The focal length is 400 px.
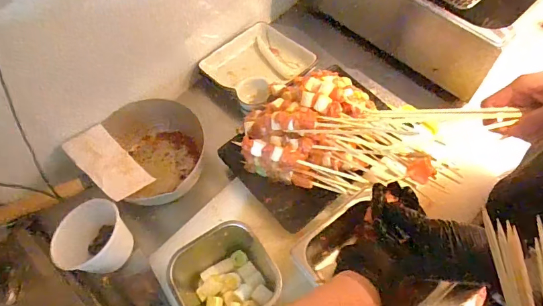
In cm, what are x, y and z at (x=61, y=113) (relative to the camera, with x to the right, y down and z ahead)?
(-33.6, -6.3, 63.3)

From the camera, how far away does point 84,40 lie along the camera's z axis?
2.115 feet

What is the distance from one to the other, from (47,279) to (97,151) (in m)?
0.234

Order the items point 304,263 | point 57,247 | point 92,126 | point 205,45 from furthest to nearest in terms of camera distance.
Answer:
point 205,45, point 92,126, point 57,247, point 304,263

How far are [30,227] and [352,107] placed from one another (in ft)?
1.840

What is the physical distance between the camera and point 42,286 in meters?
0.667

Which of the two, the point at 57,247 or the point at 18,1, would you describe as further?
the point at 57,247

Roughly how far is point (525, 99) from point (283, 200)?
0.374 metres

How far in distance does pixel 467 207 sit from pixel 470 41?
289mm

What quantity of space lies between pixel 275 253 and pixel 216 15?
1.606 feet

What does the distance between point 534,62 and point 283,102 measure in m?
0.612

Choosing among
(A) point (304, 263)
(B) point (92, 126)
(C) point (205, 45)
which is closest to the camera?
(A) point (304, 263)

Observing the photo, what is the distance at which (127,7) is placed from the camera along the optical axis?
2.288 ft

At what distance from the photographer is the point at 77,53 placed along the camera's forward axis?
2.095ft

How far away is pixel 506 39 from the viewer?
650 millimetres

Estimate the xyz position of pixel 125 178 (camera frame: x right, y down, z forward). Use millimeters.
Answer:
(-241, 41, 651)

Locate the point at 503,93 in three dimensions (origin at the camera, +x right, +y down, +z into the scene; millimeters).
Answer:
(269, -69, 459)

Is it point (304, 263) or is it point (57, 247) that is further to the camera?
point (57, 247)

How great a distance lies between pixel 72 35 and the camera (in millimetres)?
628

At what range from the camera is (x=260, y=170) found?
673mm

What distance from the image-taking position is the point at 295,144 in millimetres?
641

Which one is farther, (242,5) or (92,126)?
(242,5)

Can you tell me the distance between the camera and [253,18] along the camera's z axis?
2.787ft
